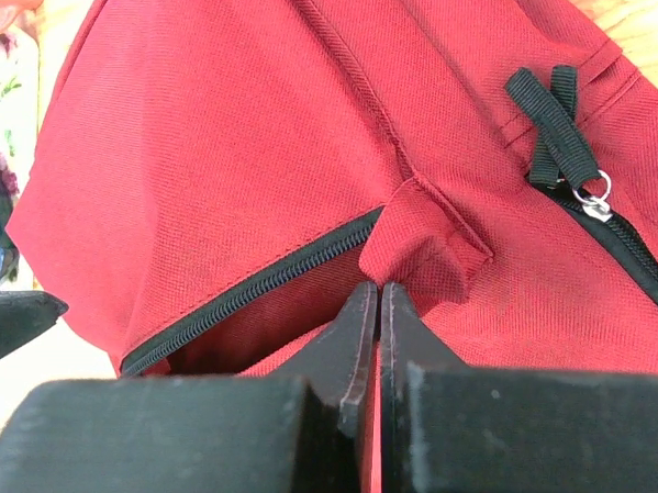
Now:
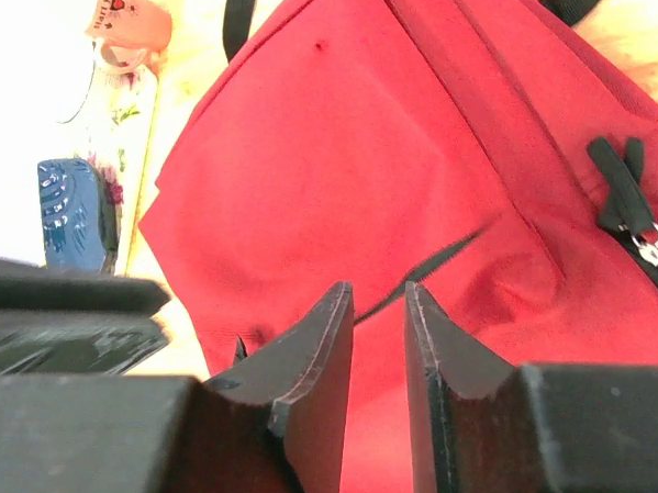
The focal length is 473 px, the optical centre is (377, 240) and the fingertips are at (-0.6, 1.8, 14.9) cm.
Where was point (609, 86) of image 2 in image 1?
[527, 7]
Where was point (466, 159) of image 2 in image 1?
[354, 115]
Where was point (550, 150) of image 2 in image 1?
[460, 94]
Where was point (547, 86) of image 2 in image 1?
[457, 12]
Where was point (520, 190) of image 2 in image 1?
[424, 149]
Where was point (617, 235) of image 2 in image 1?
[553, 192]
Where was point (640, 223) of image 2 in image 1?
[582, 172]
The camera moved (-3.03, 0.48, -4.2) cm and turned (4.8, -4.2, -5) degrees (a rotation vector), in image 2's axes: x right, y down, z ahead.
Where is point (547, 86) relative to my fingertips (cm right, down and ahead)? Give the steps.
In image 1: (457, 12)
Lens distortion: small
Corrected for the turn = (457, 12) rotated by (-4.8, 4.2, 5) degrees = (507, 65)
Shift in x = 507 − 547 = -40 px
Pixels from centre = 507 − 377 = 130 px
Depth = (focal length × move right − pixels from centre × move ahead) / shift = (473 × (-3.03) − 130 × (-4.2)) / (-40) = (-1433.19 − (-546)) / (-40) = -887.19 / (-40) = 22.2 cm
Right of the camera = (x − centre x) × depth / focal length = (547 − 377) × 22.2 / 473 = 8.0 cm
Down from the camera = (y − centre y) × depth / focal length = (86 − 240) × 22.2 / 473 = -7.2 cm
Offset = (right, down, depth) − fingertips = (8.0, -7.2, 22.2) − (-0.6, 1.8, 14.9) = (8.6, -9.0, 7.3) cm
Between the fingers? no
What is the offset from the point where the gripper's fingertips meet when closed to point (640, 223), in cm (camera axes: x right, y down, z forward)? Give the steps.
In image 1: (582, 172)
Lens distortion: too large to triangulate
Depth by eye ≈ 19.8 cm
Right of the camera = (x − centre x) × depth / focal length = (640 − 377) × 19.8 / 473 = 11.0 cm
Down from the camera = (y − centre y) × depth / focal length = (223 − 240) × 19.8 / 473 = -0.7 cm
Offset = (right, down, depth) − fingertips = (11.0, -0.7, 19.8) − (-0.6, 1.8, 14.9) = (11.6, -2.5, 4.9) cm
Between the fingers? no
